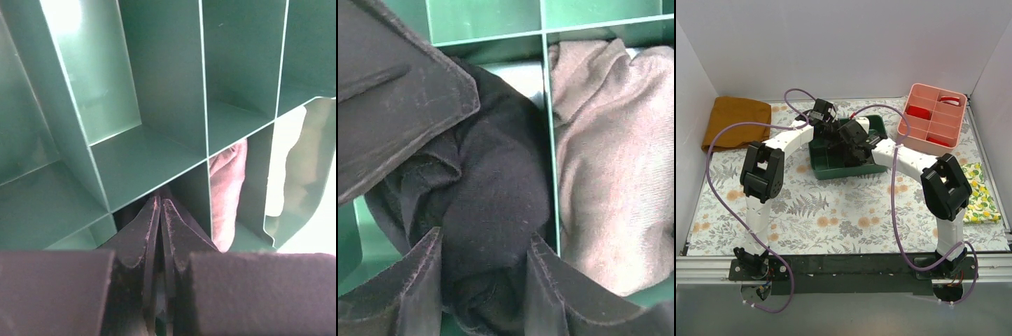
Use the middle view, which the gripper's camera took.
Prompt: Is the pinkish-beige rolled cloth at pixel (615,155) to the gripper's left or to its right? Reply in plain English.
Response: Right for the pinkish-beige rolled cloth at pixel (615,155).

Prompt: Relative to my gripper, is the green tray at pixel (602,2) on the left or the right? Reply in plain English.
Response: right

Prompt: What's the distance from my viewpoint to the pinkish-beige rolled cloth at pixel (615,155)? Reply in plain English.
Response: Looks like 151 millimeters.

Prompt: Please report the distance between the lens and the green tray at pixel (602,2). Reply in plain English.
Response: Maybe 184 millimeters.

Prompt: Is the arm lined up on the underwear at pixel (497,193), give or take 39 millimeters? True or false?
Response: true

